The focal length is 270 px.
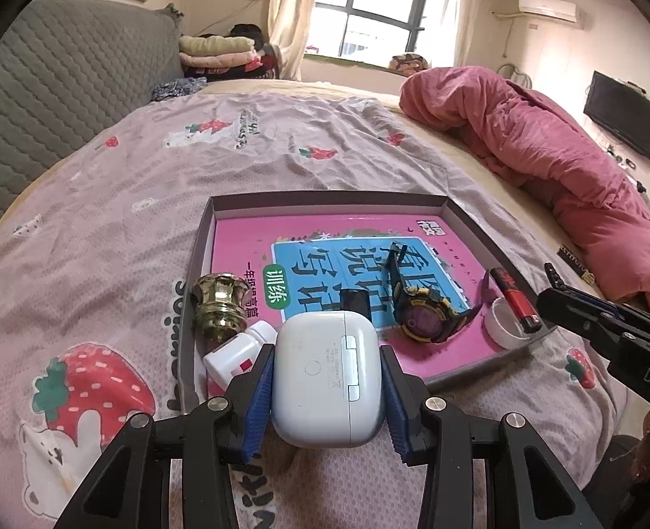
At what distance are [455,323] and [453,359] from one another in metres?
0.03

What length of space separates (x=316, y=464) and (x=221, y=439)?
10.0 centimetres

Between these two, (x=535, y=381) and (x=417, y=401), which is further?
(x=535, y=381)

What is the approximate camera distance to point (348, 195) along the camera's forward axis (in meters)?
0.31

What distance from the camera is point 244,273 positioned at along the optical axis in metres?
0.23

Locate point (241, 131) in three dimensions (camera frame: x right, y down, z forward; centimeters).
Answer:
(-17.6, -28.4, 51.3)

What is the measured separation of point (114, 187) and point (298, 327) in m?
0.39

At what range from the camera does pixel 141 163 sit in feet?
1.22

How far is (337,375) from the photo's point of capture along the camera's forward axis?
93 mm

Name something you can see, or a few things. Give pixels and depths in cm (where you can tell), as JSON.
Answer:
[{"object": "strawberry-print bedsheet", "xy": [91, 252]}, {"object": "shallow grey cardboard tray", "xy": [489, 367]}, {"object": "glossy white plastic earbud case", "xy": [326, 378], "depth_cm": 9.3}]

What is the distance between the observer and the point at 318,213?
31.2 cm

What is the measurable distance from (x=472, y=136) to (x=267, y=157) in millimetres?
741

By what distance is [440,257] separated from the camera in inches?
11.19

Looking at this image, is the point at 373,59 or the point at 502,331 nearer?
the point at 502,331

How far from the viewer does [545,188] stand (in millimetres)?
546

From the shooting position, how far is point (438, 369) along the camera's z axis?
181 millimetres

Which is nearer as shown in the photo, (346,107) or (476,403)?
(476,403)

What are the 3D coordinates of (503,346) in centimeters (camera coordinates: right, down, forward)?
(15.6, 6.9, 19.5)
